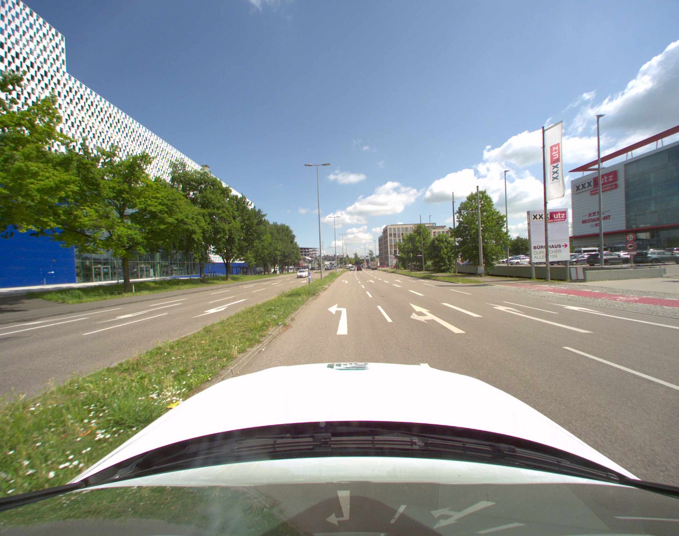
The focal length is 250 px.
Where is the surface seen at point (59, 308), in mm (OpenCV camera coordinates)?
(-16479, 2391, 14694)

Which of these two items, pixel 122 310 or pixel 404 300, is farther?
pixel 122 310

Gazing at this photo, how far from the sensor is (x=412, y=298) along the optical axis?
12.6 meters

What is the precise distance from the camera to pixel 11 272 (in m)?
26.9

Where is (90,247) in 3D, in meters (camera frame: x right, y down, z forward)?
(-19.76, -1.49, 19.81)

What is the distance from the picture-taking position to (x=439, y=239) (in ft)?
140

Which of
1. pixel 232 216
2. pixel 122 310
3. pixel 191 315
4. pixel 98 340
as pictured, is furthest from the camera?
pixel 232 216

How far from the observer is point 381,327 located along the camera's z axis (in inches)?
258

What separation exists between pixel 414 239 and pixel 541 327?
5203 cm

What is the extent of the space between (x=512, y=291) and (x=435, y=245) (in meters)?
28.1

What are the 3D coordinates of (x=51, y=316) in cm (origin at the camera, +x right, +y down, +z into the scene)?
(-1392, 233, 1207)

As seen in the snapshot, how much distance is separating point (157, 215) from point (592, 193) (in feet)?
351

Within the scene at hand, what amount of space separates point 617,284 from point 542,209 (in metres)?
7.73

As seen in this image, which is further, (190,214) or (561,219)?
(190,214)

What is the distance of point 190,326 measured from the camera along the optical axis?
698 centimetres

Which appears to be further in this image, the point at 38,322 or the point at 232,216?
the point at 232,216

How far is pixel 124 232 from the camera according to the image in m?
19.4

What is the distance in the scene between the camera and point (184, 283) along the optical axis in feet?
114

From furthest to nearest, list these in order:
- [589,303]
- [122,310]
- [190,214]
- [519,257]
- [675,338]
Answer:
[519,257] > [190,214] > [122,310] > [589,303] > [675,338]

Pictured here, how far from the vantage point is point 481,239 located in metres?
27.2

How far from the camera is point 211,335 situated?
560cm

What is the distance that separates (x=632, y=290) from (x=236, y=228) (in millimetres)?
35858

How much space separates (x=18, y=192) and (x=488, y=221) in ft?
115
